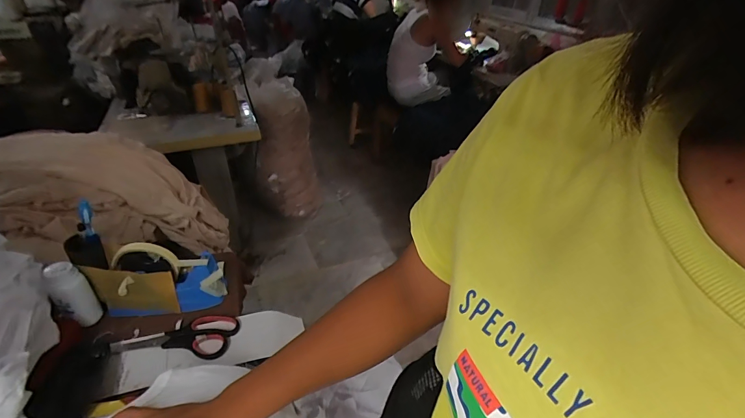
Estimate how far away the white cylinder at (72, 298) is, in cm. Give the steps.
Edge pixels: (52, 263), (93, 325)
Actual span ~ 10.3 cm
Span in pixels = sqrt((93 - 52)**2 + (325 - 263)**2) = 74 px
Focal length ~ 370 px
Distance = focal length * actual span / span in pixels = 370 * 10.3 / 74 = 51.5 cm
